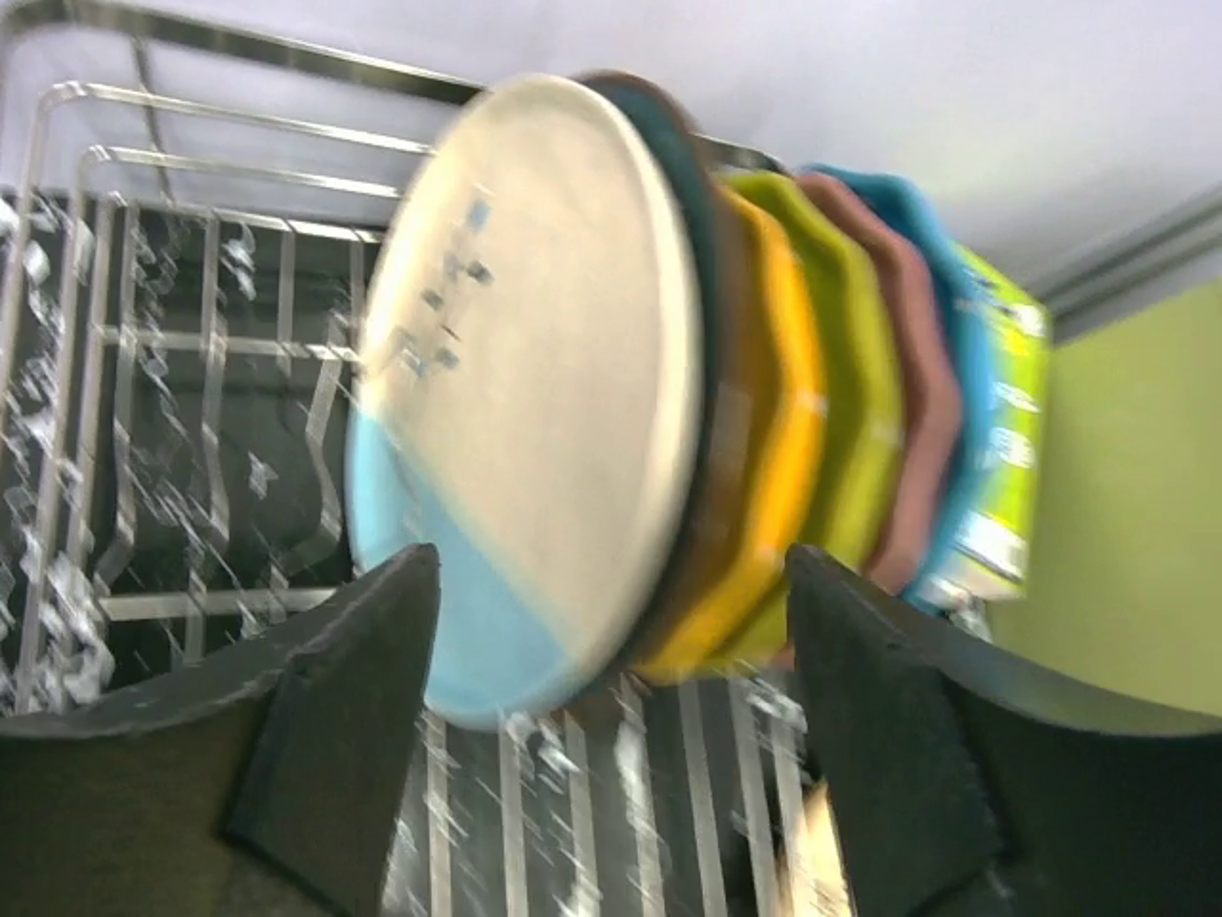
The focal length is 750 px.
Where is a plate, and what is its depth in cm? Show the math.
Pixel: (524, 425)
Opposite edges: (484, 727), (571, 81)
Apparent size = sqrt((571 - 484)**2 + (727 - 81)**2) = 652 px
Physical size ~ 19.6 cm
Depth = focal length * physical size / apparent size = 750 * 19.6 / 652 = 22.5 cm
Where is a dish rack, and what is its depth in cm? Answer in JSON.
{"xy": [159, 306], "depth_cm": 32.7}
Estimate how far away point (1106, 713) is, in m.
0.068
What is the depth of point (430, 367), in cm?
27.7
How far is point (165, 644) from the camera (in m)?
0.295
